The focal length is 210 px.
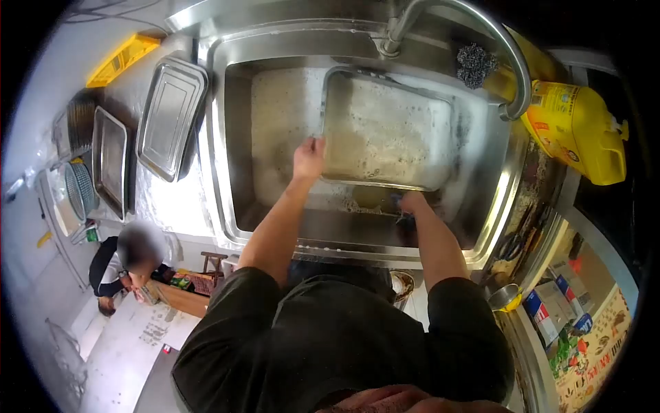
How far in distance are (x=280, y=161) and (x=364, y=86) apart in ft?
1.044

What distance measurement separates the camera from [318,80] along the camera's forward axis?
47.6cm

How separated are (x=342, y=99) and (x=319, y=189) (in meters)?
0.276

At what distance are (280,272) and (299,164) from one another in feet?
0.760

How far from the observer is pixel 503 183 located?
1.245 ft

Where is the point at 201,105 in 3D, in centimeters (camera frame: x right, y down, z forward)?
(-26.2, -23.5, 36.1)

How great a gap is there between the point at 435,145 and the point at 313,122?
0.351 metres

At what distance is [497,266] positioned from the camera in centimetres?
50.1

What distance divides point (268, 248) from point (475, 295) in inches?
14.65

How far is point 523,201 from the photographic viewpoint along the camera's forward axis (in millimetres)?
378

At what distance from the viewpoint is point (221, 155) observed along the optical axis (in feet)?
1.421

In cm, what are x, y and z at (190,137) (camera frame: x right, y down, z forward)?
(-30.7, -17.8, 39.7)

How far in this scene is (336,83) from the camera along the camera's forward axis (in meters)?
0.445

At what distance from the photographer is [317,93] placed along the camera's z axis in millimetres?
496

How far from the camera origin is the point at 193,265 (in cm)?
176.9

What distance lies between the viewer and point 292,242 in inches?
16.72

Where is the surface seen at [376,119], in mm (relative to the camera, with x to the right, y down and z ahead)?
(138, -244, 496)
